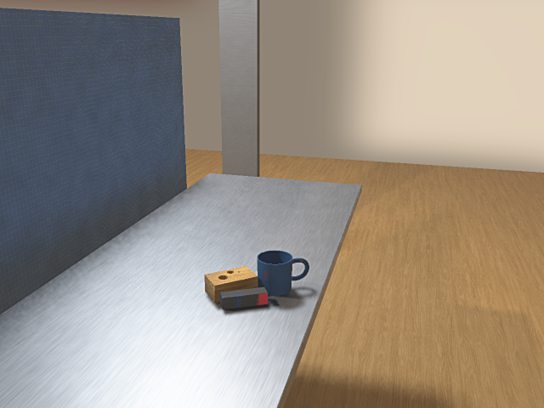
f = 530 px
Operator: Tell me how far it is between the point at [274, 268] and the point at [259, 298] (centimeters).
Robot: 7.0 centimeters
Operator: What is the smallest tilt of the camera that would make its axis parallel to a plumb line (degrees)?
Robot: 72 deg
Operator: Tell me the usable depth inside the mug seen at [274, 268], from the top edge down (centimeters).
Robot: 6.4 centimeters
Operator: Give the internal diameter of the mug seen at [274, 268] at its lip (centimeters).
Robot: 7.2 centimeters
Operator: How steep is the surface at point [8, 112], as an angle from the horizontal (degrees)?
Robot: 90 deg
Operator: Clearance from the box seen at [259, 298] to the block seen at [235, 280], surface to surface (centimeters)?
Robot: 0.7 centimeters
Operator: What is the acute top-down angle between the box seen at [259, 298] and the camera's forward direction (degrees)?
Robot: 75 deg
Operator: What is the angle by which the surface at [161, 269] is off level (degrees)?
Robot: 0 deg
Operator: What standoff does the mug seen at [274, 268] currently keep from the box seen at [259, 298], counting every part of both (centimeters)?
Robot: 1.4 centimeters
